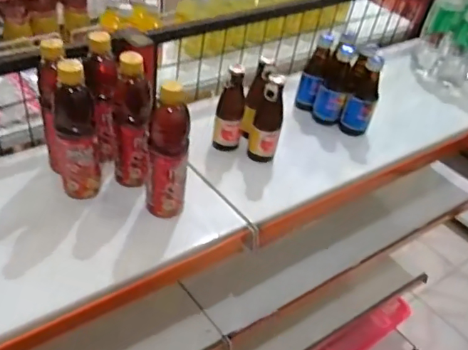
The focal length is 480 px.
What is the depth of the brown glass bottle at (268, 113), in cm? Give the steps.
Edge pixels: (279, 74), (257, 161)
Physical span ≈ 14.1 cm
Span in the image = √((279 - 257)² + (161 - 74)²) = 90 px
Depth = focal length · physical span / span in the image = 480 · 14.1 / 90 = 75.2 cm
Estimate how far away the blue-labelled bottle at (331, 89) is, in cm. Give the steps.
Edge pixels: (346, 42), (322, 124)
Physical span ≈ 15.2 cm
Span in the image = √((346 - 322)² + (124 - 42)²) = 85 px
Depth = focal length · physical span / span in the image = 480 · 15.2 / 85 = 85.8 cm
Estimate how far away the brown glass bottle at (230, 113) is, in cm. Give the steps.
Edge pixels: (236, 65), (224, 151)
Physical span ≈ 13.8 cm
Span in the image = √((236 - 224)² + (151 - 65)²) = 87 px
Depth = focal length · physical span / span in the image = 480 · 13.8 / 87 = 76.1 cm
